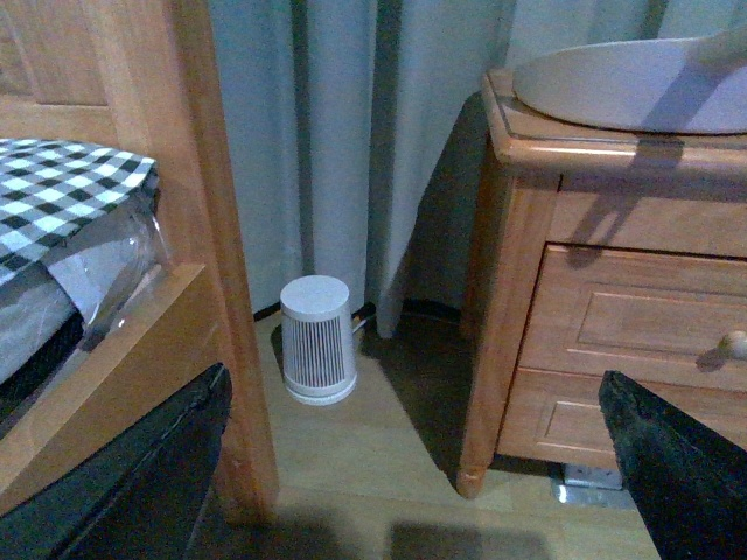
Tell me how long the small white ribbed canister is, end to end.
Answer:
22.9 cm.
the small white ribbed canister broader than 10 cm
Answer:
Yes.
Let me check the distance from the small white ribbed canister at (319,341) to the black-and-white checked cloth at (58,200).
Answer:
Just about 52.4 cm.
